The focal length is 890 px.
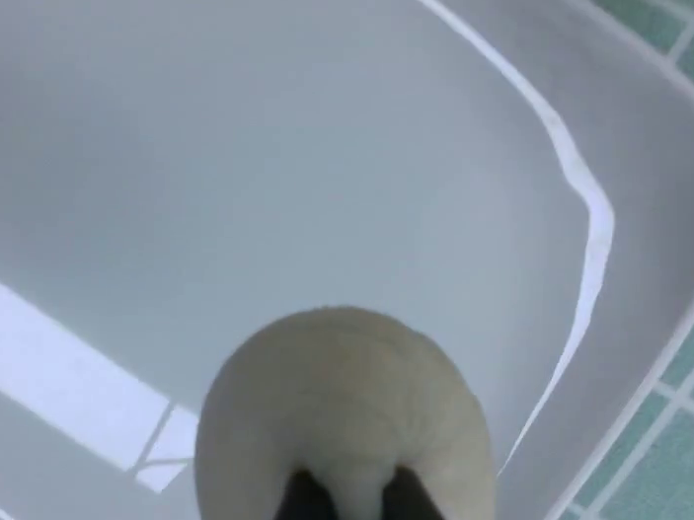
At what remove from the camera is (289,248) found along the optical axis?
25.2cm

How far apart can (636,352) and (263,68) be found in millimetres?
126

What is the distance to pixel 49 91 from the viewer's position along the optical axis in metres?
0.268

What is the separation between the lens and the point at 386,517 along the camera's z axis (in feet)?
0.325

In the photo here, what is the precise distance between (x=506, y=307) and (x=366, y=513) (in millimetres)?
141

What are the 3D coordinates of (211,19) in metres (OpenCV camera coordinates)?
(-0.038, -0.067, 0.251)

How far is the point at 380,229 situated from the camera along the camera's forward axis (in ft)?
0.801

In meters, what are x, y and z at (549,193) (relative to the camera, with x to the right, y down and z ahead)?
(0.051, -0.017, 0.229)

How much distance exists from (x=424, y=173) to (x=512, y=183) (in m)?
0.023

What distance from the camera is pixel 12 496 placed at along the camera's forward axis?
28.7 cm

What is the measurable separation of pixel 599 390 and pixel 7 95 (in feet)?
0.628

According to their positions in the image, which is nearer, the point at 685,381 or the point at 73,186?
the point at 685,381

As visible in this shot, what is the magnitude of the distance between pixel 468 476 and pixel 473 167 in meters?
0.127

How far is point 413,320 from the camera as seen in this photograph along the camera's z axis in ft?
0.803

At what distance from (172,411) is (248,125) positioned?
89mm

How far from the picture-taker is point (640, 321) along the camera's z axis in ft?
0.762

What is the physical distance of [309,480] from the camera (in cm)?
10.9

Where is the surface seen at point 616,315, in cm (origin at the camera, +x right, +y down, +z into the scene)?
(6.7, 1.4, 22.7)

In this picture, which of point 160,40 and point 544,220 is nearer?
point 544,220

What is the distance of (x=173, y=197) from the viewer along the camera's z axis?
0.260m

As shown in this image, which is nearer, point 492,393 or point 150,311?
point 492,393
